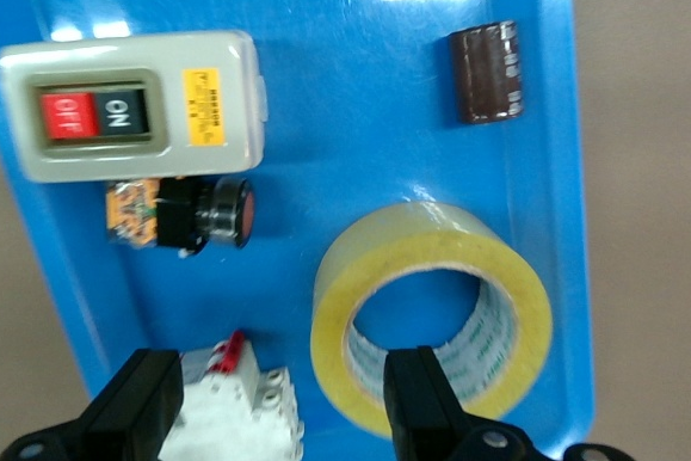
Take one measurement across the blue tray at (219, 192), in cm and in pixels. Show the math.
True span: about 26.4 cm
Edge pixels: (14, 192), (581, 192)
Span in pixels = 581 - 14 = 567 px
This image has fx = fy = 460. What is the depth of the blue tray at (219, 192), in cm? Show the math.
Depth = focal length * true span / span in pixels = 460 * 26.4 / 567 = 21.4 cm
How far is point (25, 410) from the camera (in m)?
0.28
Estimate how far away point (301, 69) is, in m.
0.23
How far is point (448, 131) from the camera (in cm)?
23.5
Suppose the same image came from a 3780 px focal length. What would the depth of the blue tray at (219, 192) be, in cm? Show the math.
Depth = focal length * true span / span in pixels = 3780 * 26.4 / 567 = 176.0 cm
